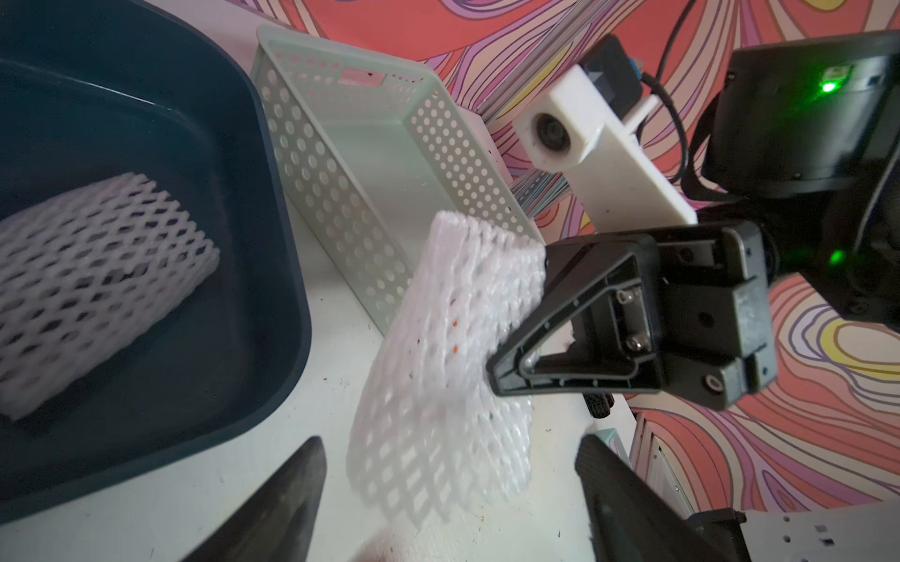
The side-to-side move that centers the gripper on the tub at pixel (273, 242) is four inches to the left.
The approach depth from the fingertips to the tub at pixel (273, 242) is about five inches.
